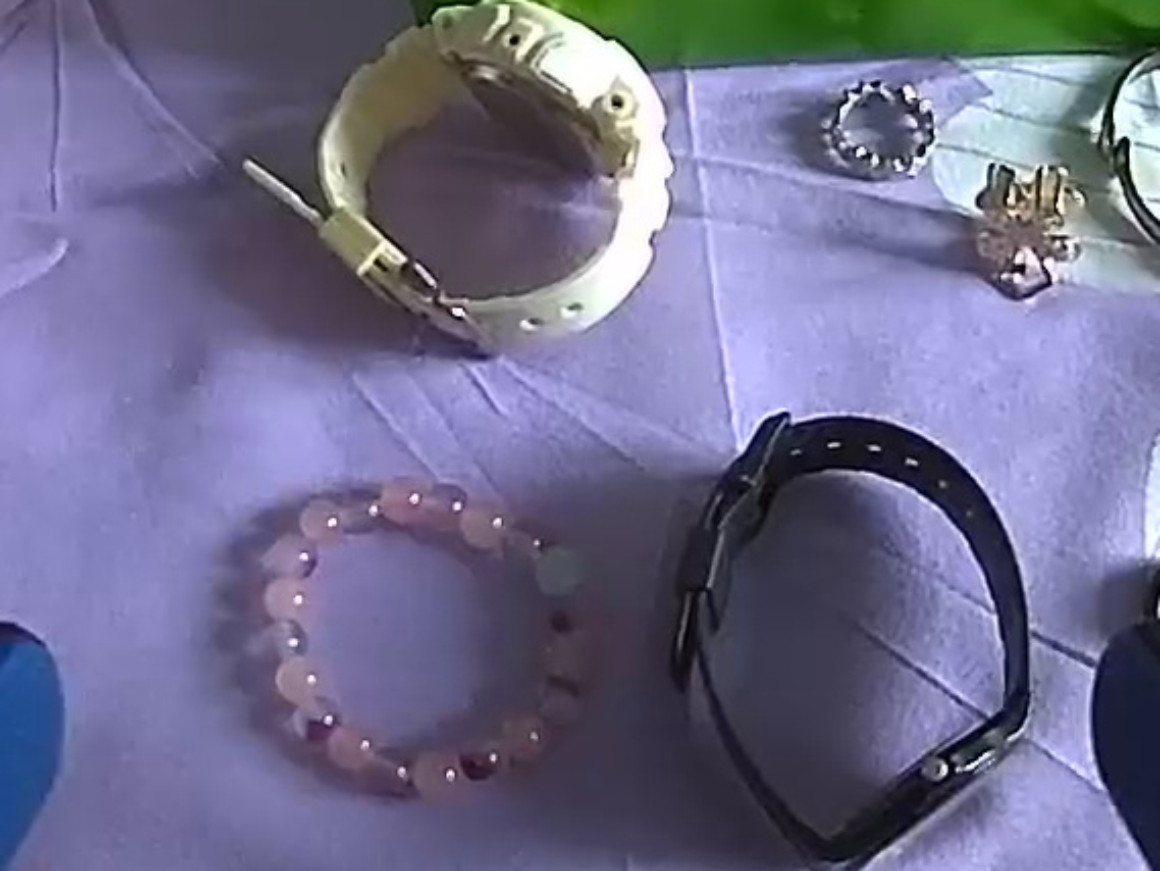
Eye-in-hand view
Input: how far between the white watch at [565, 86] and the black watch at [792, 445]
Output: Around 7.2 cm
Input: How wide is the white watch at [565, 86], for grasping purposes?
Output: Around 6.1 cm
